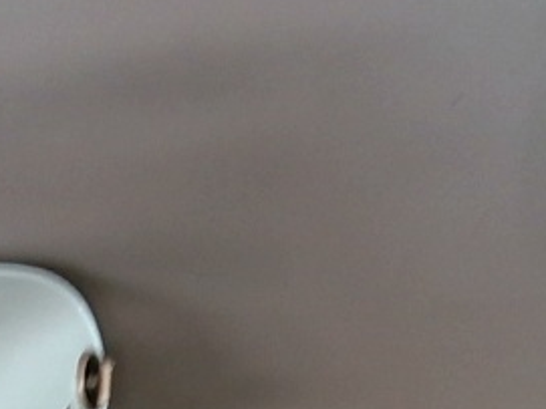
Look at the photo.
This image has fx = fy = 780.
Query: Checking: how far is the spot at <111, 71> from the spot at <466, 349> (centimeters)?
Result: 26.4 cm
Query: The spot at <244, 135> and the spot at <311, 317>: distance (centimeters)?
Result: 11.9 cm
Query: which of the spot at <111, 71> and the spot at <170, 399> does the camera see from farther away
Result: the spot at <170, 399>
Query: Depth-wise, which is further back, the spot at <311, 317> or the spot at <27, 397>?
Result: the spot at <311, 317>
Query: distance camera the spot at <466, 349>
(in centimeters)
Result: 47.1 cm
